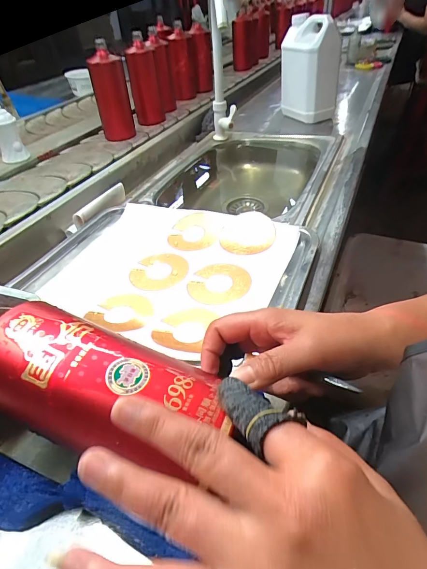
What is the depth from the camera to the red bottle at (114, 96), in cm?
89.4
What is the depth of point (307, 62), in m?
0.83
